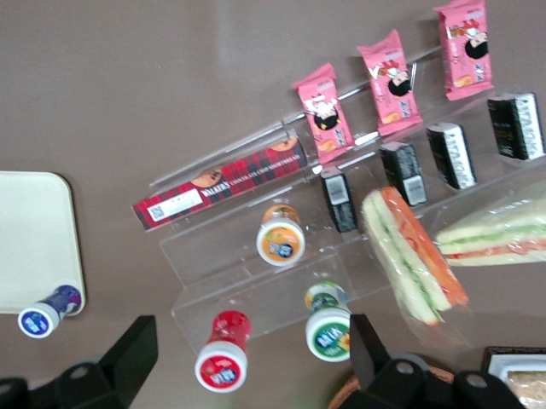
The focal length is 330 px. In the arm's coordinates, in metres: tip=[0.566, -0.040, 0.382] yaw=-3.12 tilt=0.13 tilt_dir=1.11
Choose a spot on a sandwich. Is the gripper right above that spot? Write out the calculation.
Sandwich: at (427, 289)
Where the gripper would land: (285, 182)
Error right in the picture: about 0.143 m
Error up in the picture: about -0.066 m
Picture right, in the arm's axes = (cos(yaw), sin(yaw)) = (cos(-3.12), sin(-3.12)) = (-1.000, -0.022)
Picture up, in the arm's axes = (-sin(yaw), cos(yaw)) = (0.022, -1.000)
Move = error right * picture right + error up * picture up = 0.143 * (-1.000, -0.022) + (-0.066) * (0.022, -1.000) = (-0.144, 0.063) m
Target = tip + move = (0.566, -0.040) + (-0.144, 0.063) = (0.422, 0.023) m
Distance to move = sqrt((-0.144)^2 + 0.063^2) = 0.157 m
Lined up (within 0.02 m)? 0.157 >= 0.02, so no
